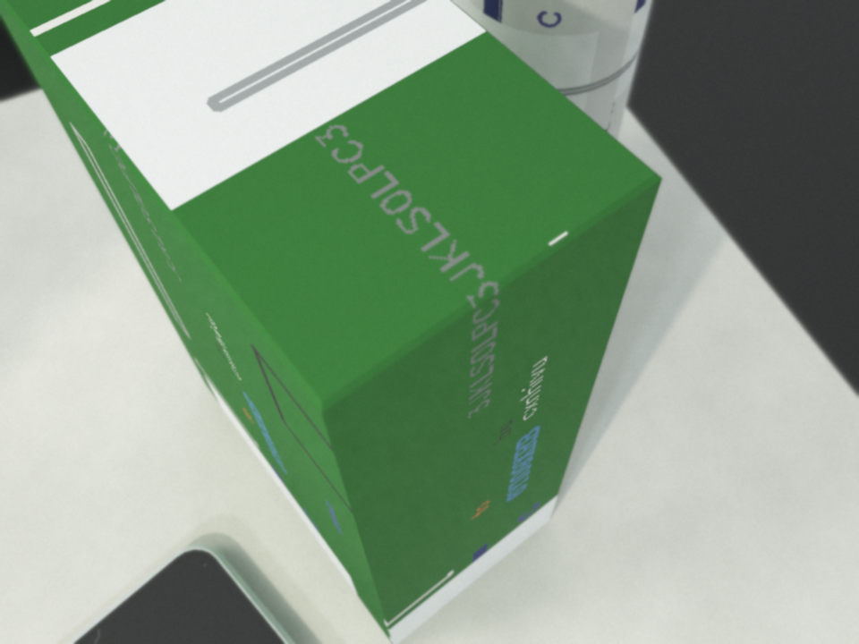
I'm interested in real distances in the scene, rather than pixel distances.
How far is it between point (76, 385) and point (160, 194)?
0.19 meters

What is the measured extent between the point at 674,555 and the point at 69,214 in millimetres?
242

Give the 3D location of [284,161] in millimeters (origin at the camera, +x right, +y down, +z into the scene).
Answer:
(-21, -23, 123)

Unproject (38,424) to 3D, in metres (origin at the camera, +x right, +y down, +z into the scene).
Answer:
(-0.126, 0.033, 0.278)

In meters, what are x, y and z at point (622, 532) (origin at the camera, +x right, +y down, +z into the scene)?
(0.057, 0.063, 0.257)

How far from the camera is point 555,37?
0.708 ft

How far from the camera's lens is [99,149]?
144 millimetres

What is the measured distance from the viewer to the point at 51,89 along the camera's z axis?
0.507 ft

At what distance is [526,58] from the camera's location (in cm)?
22.3

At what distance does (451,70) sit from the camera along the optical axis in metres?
0.13

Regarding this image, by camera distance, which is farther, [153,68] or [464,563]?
[464,563]

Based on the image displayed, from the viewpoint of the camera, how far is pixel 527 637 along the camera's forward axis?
242mm

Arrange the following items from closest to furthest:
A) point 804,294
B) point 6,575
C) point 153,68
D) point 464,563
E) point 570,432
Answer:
point 153,68
point 570,432
point 464,563
point 6,575
point 804,294

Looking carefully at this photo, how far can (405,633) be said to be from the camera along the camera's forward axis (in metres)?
0.24

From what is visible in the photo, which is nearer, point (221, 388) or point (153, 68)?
point (153, 68)

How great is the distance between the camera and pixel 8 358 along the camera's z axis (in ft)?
0.95

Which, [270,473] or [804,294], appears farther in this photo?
[804,294]

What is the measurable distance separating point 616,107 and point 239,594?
0.17 metres

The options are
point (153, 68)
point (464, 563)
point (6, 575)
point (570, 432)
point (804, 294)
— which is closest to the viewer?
point (153, 68)

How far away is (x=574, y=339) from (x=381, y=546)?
5.4 cm

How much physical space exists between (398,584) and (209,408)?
0.371 ft

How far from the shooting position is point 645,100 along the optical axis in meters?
1.30

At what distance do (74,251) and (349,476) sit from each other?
226mm
